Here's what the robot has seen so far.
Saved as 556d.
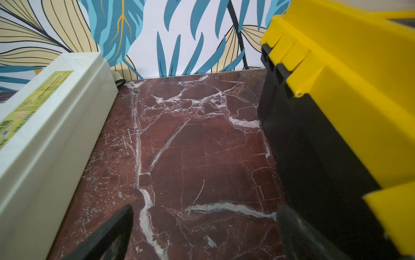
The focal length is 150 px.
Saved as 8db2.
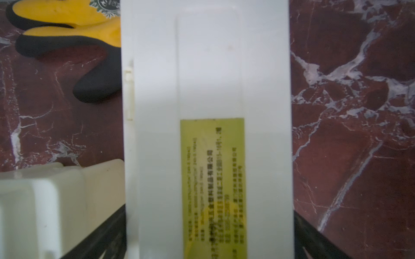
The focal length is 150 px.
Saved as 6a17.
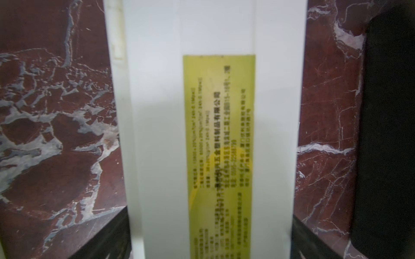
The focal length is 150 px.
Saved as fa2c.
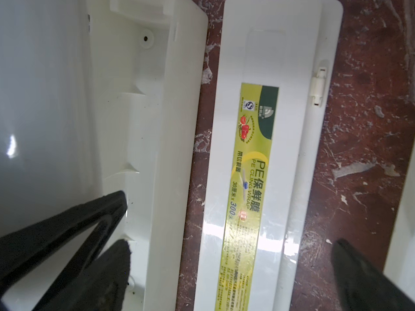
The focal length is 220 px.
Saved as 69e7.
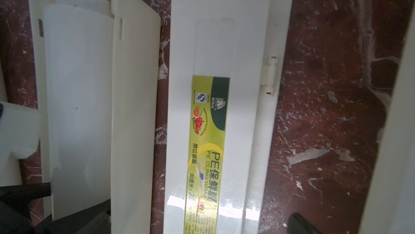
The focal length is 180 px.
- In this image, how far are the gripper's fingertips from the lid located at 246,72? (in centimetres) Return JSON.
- {"answer_cm": 9.9}
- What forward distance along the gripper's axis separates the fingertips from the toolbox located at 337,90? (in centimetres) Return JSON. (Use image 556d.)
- {"answer_cm": 3.8}
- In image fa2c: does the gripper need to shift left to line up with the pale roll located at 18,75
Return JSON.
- {"answer": true}
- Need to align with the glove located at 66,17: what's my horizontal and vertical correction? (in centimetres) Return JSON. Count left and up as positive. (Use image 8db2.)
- {"left_cm": 14.0, "up_cm": 11.5}
